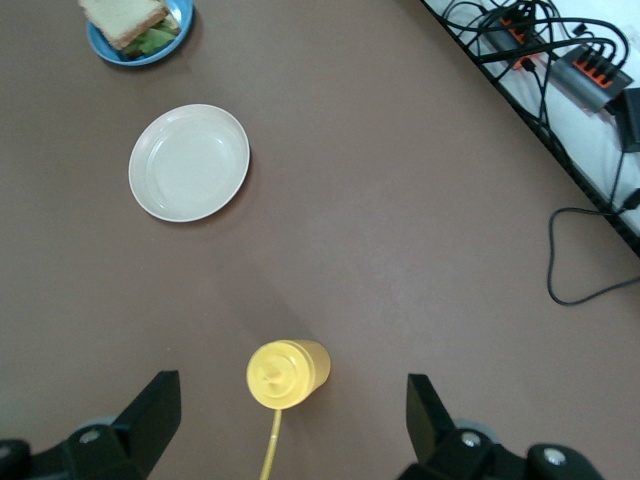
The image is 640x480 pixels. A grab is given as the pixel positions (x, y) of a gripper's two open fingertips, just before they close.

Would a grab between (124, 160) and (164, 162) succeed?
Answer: Yes

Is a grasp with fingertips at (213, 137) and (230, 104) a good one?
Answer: Yes

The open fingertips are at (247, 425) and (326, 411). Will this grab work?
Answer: No

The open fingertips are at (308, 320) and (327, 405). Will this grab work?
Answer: No

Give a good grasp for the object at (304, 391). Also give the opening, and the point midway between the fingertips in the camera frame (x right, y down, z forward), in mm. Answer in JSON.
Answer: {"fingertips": [[272, 332], [295, 415]], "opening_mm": 82, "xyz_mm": [-38, 130, 382]}

